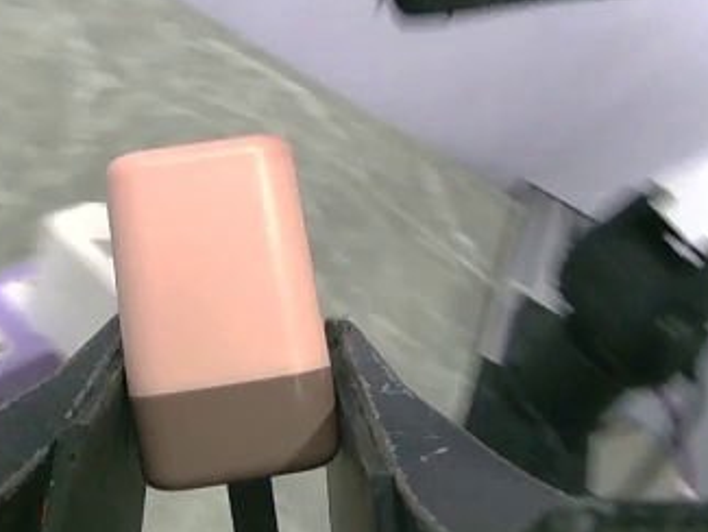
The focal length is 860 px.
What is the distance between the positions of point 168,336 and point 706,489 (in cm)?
55.2

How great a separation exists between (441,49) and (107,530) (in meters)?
0.69

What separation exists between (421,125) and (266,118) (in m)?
0.17

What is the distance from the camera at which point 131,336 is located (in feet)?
0.36

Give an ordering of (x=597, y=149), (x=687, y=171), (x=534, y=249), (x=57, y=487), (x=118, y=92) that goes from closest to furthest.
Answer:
(x=57, y=487) → (x=687, y=171) → (x=118, y=92) → (x=534, y=249) → (x=597, y=149)

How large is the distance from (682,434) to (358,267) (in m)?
0.25

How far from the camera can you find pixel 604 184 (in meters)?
0.78

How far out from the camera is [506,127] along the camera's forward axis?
77.0 centimetres

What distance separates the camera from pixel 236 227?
109mm

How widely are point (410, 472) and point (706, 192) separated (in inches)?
16.36

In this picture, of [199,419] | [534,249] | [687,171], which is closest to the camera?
[199,419]

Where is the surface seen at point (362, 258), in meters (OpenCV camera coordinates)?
(0.005, -0.006, 0.590)

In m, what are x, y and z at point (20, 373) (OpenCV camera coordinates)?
(-0.146, 0.047, 0.364)

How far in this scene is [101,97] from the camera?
23.12 inches

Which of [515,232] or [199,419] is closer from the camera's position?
[199,419]

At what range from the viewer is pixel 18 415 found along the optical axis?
9.4 centimetres

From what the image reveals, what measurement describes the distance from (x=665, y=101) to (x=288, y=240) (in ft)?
2.24

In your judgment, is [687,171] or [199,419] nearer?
[199,419]

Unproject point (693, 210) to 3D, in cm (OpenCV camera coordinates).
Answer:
(17.4, -2.9, 45.4)

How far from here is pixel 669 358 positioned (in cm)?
45.8

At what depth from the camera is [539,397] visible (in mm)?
526

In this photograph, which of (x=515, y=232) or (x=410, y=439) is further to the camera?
(x=515, y=232)

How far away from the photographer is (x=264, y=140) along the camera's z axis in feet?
0.37
